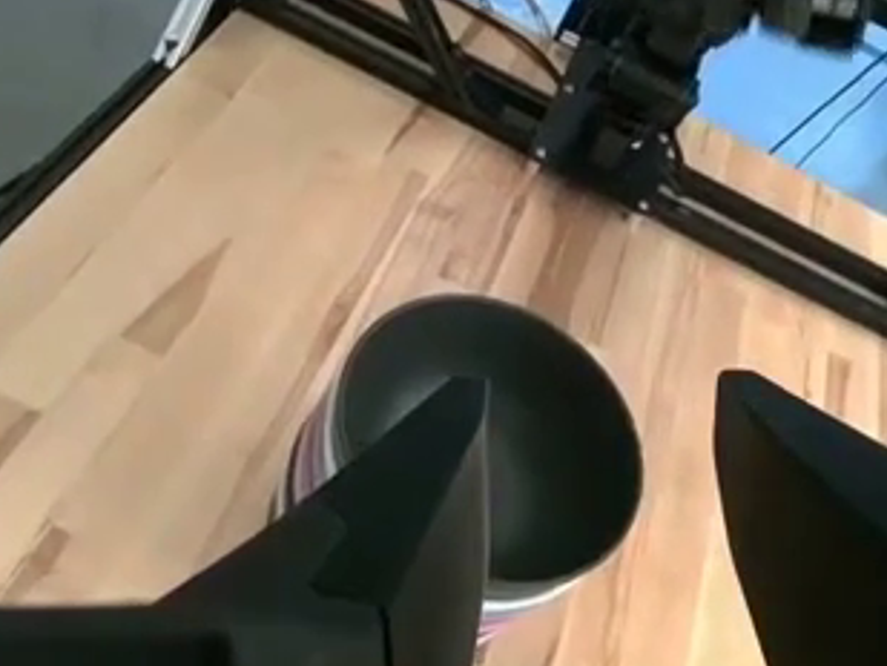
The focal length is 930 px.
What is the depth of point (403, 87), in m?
0.880
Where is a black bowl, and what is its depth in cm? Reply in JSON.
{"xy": [561, 426], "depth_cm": 47.4}
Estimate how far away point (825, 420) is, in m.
0.089
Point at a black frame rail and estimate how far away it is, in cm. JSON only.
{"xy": [403, 47], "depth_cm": 89.8}
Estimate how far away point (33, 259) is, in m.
0.630
